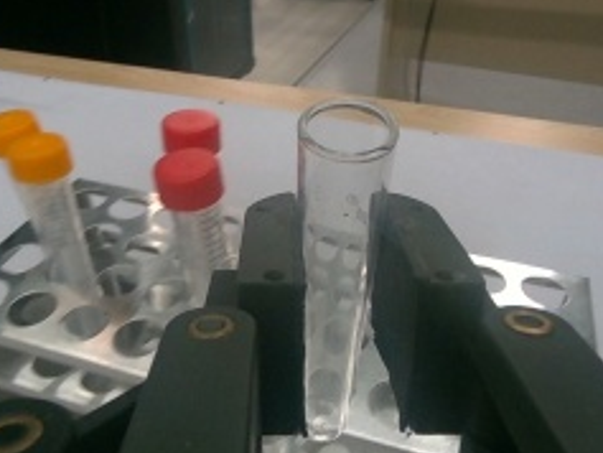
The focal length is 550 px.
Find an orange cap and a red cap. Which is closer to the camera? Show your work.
Orange cap: at (36, 153), depth: about 19.0 cm
Red cap: at (187, 166), depth: about 16.7 cm
Compare the depths: 16.7 < 19.0
Closer: red cap
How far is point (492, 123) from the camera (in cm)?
53.3
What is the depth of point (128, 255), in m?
0.23
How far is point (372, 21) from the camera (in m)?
2.97
